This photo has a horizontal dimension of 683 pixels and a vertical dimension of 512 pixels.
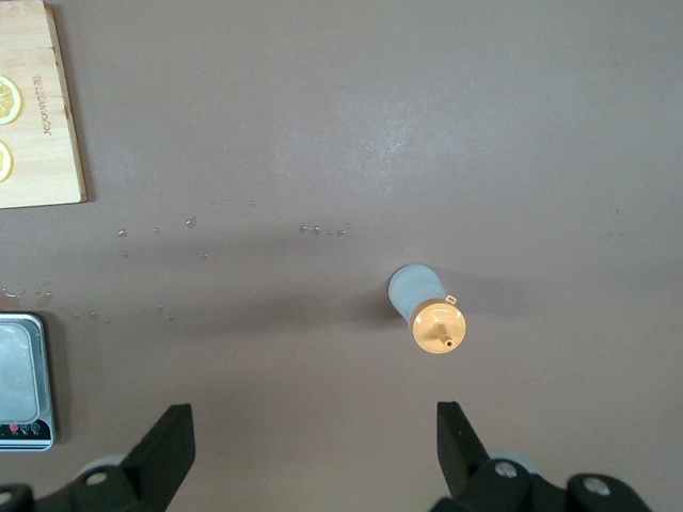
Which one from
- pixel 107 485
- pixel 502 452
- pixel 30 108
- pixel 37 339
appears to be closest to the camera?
pixel 107 485

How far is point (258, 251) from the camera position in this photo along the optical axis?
555 mm

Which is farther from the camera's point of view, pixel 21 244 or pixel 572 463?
pixel 572 463

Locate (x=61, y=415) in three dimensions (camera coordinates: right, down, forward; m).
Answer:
(-0.414, 0.231, 0.599)

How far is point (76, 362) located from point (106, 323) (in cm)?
7.6

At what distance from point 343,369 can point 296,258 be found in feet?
0.56

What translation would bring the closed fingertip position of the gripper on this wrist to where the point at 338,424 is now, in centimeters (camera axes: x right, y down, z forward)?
(0.3, 18.3, 43.6)

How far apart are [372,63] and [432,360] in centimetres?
40.3

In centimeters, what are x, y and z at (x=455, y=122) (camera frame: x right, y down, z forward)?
(14.2, -17.3, 52.5)

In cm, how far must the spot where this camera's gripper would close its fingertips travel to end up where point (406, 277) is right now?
37.2

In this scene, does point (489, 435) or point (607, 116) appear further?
point (489, 435)

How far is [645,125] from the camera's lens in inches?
20.62

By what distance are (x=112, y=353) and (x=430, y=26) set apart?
0.61 metres

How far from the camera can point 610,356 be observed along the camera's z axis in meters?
0.58

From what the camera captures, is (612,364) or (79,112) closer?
(79,112)

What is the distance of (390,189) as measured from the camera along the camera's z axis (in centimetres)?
54.0

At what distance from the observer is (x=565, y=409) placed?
23.44 inches

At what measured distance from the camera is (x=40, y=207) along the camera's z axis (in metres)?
0.55

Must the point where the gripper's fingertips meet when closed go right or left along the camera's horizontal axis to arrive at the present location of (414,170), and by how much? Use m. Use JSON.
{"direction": "right", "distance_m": 0.102}

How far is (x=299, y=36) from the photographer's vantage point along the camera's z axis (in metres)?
0.51

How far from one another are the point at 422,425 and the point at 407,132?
412mm

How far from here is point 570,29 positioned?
1.653 feet

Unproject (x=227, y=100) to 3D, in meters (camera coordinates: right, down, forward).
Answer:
(-0.147, -0.199, 0.521)

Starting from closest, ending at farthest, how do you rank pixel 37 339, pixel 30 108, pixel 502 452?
1. pixel 30 108
2. pixel 37 339
3. pixel 502 452

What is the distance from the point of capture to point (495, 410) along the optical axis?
23.45 inches

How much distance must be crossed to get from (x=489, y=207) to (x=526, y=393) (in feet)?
0.90

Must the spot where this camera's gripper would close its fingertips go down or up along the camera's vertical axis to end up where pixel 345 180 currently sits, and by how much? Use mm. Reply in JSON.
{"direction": "up", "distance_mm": 160}
